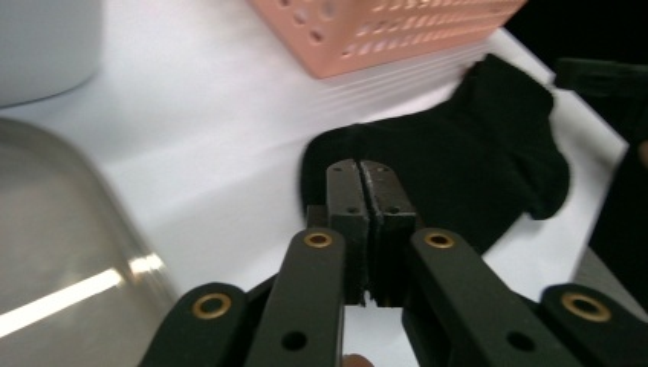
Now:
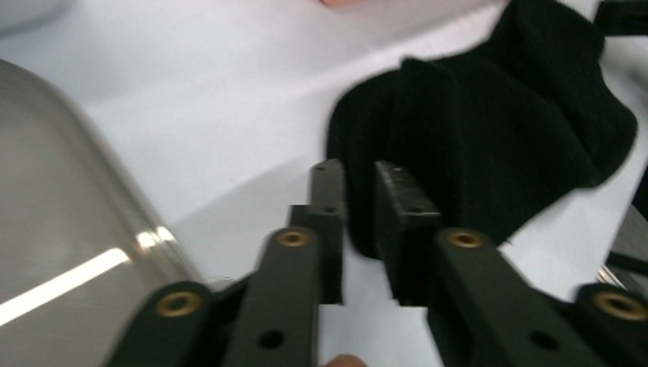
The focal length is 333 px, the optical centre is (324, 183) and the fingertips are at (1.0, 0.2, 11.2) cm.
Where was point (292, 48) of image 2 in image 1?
[284, 115]
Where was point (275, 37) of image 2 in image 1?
[268, 106]
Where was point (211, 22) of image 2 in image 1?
[213, 92]
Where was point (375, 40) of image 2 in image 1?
[356, 109]
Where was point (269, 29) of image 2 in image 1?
[264, 99]
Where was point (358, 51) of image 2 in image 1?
[341, 118]
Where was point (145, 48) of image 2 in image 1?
[156, 114]
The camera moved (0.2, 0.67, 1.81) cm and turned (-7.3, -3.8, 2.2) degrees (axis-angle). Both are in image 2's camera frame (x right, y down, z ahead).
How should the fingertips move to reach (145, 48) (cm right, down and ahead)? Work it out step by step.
In image 1: (156, 114)
Lens distortion: small
Without the rotation = (156, 114) rotated by (7.3, 3.8, -2.2) degrees = (174, 77)
Parallax in x = 174 - 145 = 29 px
Pixels from centre = 174 - 324 = -150 px
Depth = (focal length * move right - pixels from centre * move ahead) / parallax = (333 * 0.2 - (-150) * 1.81) / 29 = (66.6 - (-271.5)) / 29 = 338.1 / 29 = 11.7 cm
Right of the camera = (x - centre x) * depth / focal length = (145 - 324) * 11.7 / 333 = -6.3 cm
Down from the camera = (y - centre y) * depth / focal length = (48 - 183) * 11.7 / 333 = -4.7 cm
Offset = (right, down, depth) - fingertips = (-6.3, -4.7, 11.7) - (1.0, 0.2, 11.2) = (-7.3, -4.9, 0.5) cm
If I closed now, would that point be between the fingertips? no
